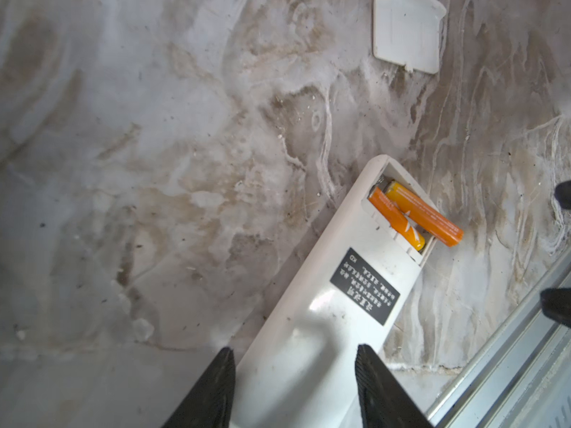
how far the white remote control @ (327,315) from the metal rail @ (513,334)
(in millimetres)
179 mm
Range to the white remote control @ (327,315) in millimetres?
101 mm
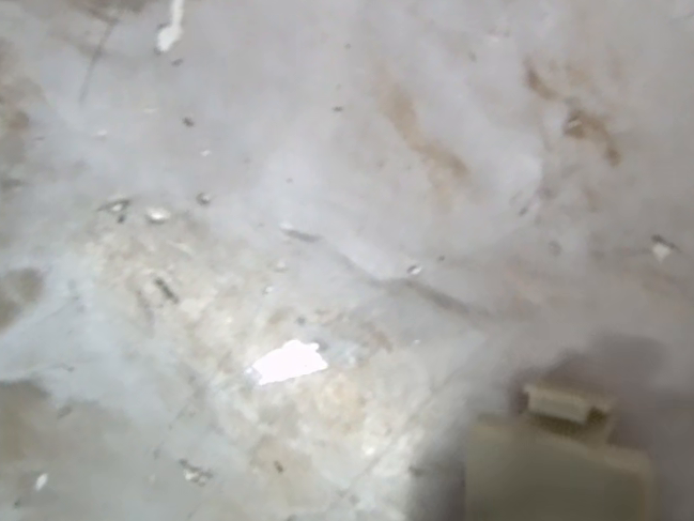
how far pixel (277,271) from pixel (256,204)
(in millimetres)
9 mm
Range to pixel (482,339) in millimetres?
98 mm
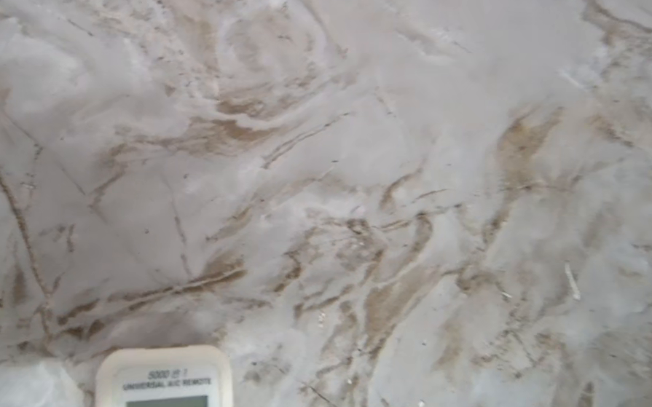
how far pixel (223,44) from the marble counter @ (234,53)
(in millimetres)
7 mm
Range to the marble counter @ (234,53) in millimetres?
236 mm
